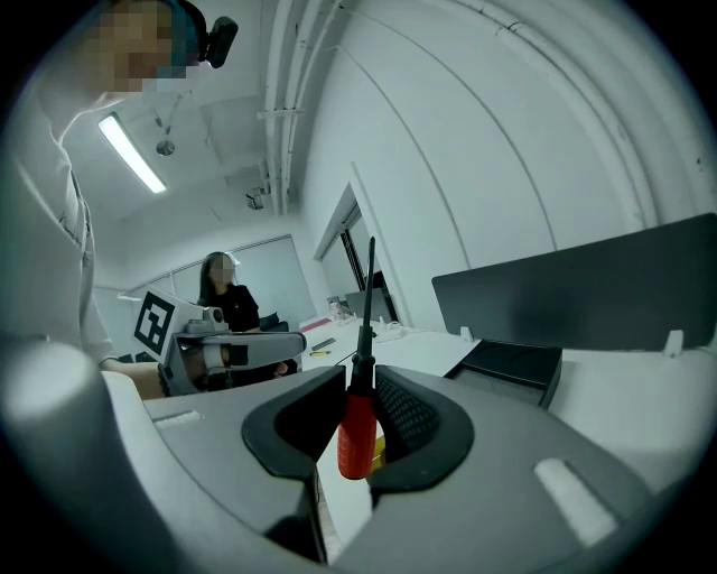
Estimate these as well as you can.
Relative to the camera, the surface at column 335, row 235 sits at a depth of 2.12 metres.
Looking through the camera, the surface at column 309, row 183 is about 2.00 metres away.
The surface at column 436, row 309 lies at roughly 0.79 metres from the camera.
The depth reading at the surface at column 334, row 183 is 1.35 metres.
